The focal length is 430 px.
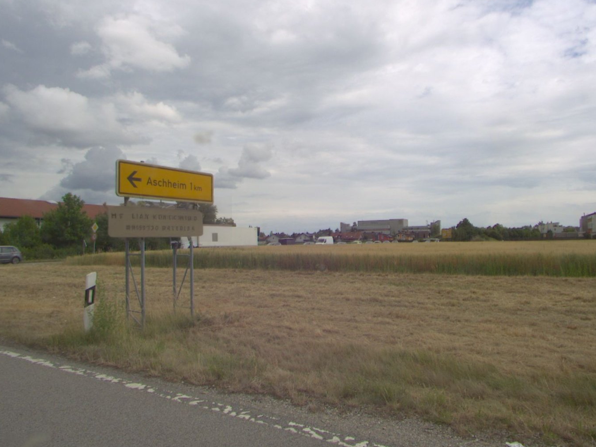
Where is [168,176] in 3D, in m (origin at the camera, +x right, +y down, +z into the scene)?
(-2.40, -0.83, 8.13)

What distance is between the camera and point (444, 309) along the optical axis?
9857 millimetres

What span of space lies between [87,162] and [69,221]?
182 ft

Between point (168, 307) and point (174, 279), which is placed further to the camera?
point (174, 279)

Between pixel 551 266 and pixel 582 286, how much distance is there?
3859 mm

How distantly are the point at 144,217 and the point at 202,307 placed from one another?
3849mm

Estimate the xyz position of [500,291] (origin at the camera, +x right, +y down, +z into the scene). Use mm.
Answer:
(5733, 1861, 12143)

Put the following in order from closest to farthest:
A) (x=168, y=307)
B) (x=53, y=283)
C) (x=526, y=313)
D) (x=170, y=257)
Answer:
(x=526, y=313) < (x=168, y=307) < (x=53, y=283) < (x=170, y=257)

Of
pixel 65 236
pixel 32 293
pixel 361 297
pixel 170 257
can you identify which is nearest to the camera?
pixel 361 297

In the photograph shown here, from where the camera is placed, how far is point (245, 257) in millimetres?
24768

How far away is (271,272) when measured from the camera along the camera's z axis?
20808 mm

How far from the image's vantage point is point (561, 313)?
9.15 metres

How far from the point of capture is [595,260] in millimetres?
17142

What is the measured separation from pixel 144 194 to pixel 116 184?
0.50m

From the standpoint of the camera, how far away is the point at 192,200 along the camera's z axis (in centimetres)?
855

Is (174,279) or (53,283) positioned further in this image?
(174,279)

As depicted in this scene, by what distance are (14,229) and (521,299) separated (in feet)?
196

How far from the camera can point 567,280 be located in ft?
50.5

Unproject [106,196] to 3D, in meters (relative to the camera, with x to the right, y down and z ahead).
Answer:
(-3.22, -0.44, 7.39)

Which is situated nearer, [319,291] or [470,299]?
[470,299]

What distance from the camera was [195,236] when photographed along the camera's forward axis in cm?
875

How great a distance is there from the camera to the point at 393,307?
10.4 m

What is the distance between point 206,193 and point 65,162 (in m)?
2.58
